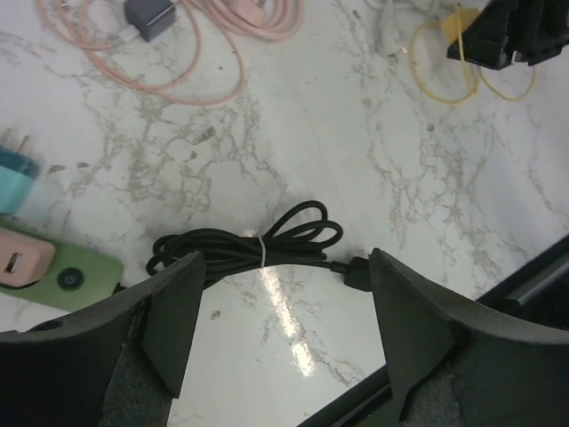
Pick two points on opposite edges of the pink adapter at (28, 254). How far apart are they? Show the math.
True size ≈ 3.1 cm
Endpoints: (28, 236), (28, 285)
Apparent size = 285 - 236 = 49 px
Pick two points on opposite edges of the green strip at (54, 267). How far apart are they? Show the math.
True size ≈ 4.7 cm
Endpoints: (42, 304), (63, 241)
Apparent size = sqrt((63 - 42)^2 + (304 - 241)^2) = 66 px
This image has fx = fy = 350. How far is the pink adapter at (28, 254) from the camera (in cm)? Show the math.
Distance from the camera = focal length * true size / apparent size = 350 * 3.1 / 49 = 22.1 cm
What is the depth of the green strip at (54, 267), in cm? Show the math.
Distance from the camera = focal length * true size / apparent size = 350 * 4.7 / 66 = 24.9 cm
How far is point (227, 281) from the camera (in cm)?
32.9
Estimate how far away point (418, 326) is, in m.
0.093
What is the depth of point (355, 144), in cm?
39.4
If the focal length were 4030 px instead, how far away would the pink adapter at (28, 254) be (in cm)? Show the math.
Distance from the camera = focal length * true size / apparent size = 4030 * 3.1 / 49 = 255.0 cm
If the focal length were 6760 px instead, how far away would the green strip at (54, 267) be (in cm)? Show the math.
Distance from the camera = focal length * true size / apparent size = 6760 * 4.7 / 66 = 481.4 cm
